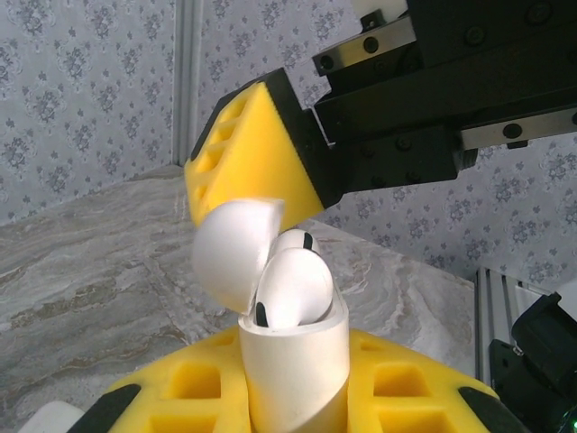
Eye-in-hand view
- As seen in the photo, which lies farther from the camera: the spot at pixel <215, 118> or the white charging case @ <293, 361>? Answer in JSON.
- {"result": "spot at pixel <215, 118>"}
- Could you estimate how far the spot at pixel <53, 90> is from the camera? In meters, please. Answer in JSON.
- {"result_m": 0.571}
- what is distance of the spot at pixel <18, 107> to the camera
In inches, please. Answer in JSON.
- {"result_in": 20.9}
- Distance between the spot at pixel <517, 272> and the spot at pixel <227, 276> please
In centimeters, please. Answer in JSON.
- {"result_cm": 76.3}
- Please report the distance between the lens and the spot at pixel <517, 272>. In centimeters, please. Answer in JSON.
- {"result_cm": 67.6}
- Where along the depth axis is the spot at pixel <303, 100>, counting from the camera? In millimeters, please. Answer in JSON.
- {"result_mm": 731}
